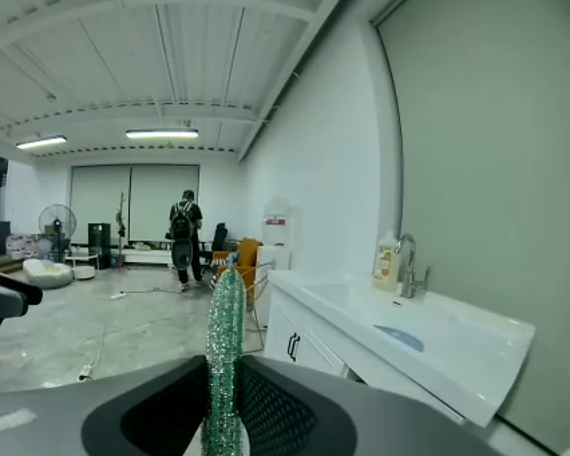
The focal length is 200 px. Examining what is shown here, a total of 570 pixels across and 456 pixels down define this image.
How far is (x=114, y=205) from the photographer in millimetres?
3393

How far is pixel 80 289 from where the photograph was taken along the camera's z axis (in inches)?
71.96

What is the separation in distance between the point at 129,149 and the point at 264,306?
14.398 ft

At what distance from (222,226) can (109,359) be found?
3.325 metres

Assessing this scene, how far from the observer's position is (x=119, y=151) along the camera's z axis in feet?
11.288

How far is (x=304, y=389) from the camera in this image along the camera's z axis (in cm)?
6.2

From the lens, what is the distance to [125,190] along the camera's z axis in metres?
3.524

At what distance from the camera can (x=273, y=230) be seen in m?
2.015

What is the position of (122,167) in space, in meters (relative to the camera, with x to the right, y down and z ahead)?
(-3.429, -1.482, 3.499)

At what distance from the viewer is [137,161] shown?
3.620 metres

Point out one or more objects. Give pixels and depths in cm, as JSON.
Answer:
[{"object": "glittery silver-green scrubber", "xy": [224, 376], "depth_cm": 8.3}]

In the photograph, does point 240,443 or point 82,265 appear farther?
point 82,265

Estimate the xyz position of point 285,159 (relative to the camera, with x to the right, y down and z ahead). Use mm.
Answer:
(23, -759, 2283)

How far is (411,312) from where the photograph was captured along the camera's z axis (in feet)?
2.319

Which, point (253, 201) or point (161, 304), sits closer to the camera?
point (161, 304)

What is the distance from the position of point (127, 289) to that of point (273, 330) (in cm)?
248.6

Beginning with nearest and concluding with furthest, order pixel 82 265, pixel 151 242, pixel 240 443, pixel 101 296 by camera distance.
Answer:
pixel 240 443 → pixel 101 296 → pixel 82 265 → pixel 151 242

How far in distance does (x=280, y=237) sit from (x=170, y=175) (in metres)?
3.347
